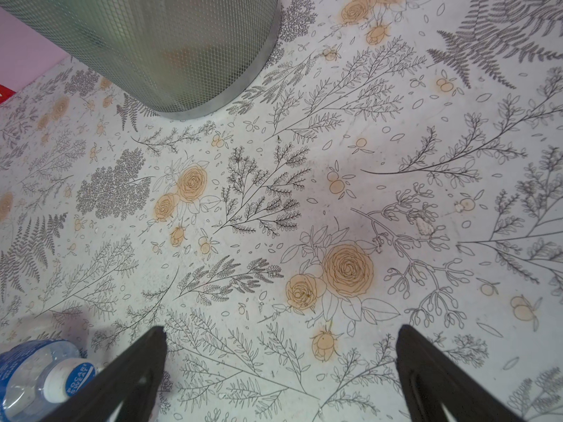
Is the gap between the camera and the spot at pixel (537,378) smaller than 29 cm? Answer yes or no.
yes
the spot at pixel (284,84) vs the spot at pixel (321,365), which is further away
spot at pixel (284,84)
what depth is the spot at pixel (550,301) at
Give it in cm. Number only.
14.7
